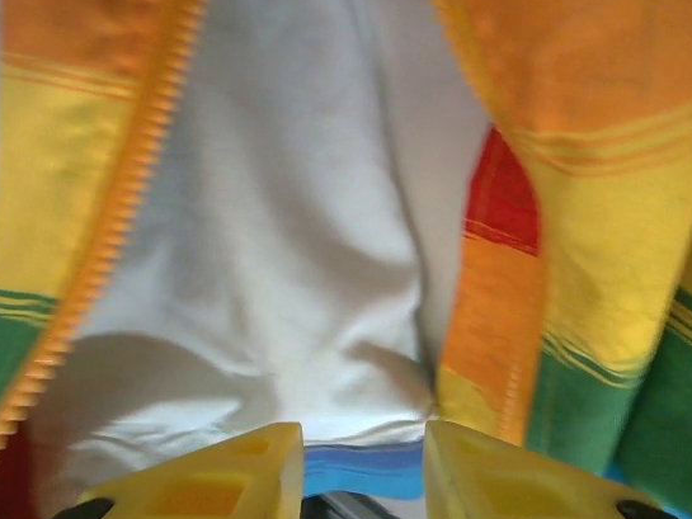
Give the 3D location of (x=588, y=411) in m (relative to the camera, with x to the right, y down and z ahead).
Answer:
(0.064, 0.040, 0.128)

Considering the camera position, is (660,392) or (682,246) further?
(660,392)

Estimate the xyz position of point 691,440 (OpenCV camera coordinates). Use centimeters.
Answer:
(8.5, 4.5, 11.9)

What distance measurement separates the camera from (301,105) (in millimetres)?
167

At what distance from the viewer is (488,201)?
0.461 feet

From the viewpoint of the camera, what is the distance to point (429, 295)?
183 millimetres

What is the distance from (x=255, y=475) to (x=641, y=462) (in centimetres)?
11.5

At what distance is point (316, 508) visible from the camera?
366 millimetres

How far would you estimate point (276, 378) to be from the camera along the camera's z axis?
0.642ft

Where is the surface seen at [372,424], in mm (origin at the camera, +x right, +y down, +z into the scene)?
(10, 65, 194)

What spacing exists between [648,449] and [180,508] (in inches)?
4.76

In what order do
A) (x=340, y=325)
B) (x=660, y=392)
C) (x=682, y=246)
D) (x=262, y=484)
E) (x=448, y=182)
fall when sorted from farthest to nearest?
(x=340, y=325) → (x=448, y=182) → (x=660, y=392) → (x=682, y=246) → (x=262, y=484)

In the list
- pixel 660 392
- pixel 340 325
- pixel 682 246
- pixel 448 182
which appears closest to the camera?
pixel 682 246

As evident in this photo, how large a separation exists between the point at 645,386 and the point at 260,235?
12.9 cm

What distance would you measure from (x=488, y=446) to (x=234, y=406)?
140mm

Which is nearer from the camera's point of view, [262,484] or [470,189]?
[262,484]

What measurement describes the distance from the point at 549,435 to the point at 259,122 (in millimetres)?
136

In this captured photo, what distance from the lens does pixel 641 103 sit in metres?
0.08

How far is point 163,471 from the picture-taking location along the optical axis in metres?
0.07

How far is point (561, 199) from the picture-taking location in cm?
10.4

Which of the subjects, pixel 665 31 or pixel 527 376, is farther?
pixel 527 376

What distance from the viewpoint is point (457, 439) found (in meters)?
0.08

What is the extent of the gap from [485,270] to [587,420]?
1.95 inches
